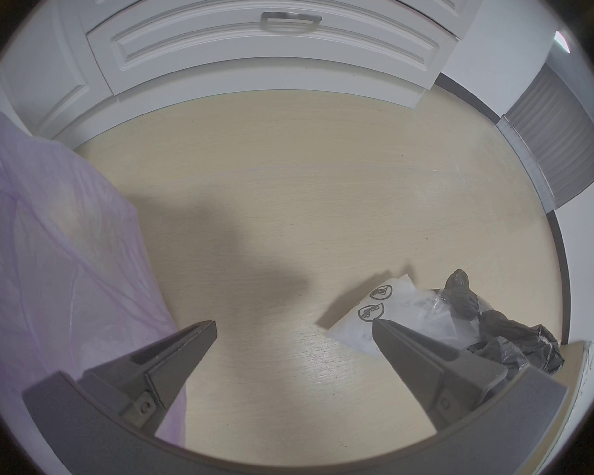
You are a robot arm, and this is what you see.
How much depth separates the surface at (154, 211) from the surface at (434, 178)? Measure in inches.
Approximately 3.4 in.

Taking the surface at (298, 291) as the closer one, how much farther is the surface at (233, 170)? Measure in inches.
Roughly 1.8 in farther from the camera.

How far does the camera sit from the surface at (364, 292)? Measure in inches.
The surface at (364, 292) sits about 7.5 in away.

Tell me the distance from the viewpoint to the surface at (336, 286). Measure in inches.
It's roughly 7.5 in from the lens.

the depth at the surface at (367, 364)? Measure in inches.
6.3 in.

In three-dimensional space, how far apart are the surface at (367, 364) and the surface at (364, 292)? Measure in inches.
Approximately 3.4 in.

